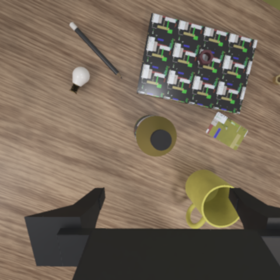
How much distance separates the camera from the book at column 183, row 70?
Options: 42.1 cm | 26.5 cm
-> 42.1 cm
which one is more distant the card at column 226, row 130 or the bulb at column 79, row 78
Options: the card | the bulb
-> the card
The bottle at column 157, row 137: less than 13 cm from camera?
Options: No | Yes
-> No
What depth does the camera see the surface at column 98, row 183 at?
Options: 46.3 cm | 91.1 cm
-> 46.3 cm
